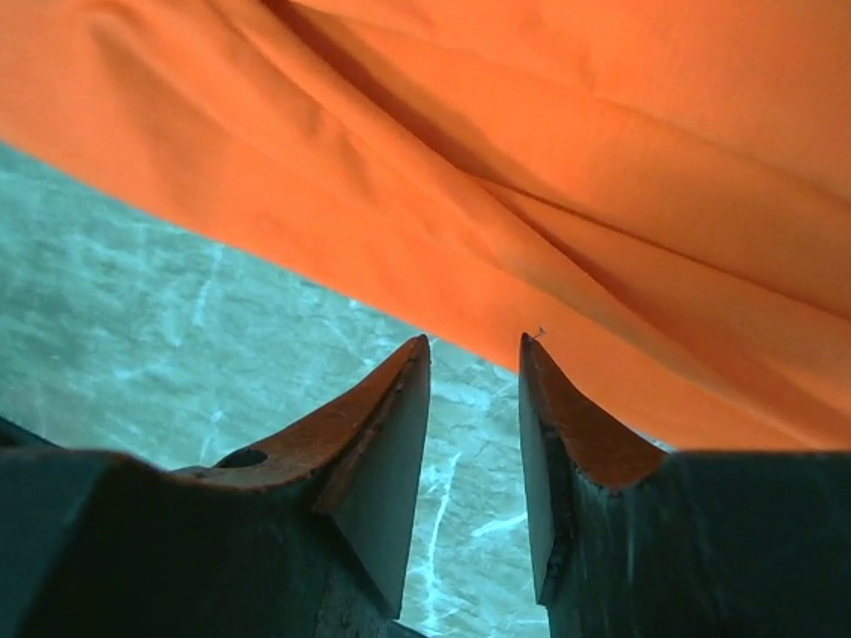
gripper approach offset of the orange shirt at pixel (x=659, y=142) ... 4.0 centimetres
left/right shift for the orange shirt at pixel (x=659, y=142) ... 4.6 centimetres right
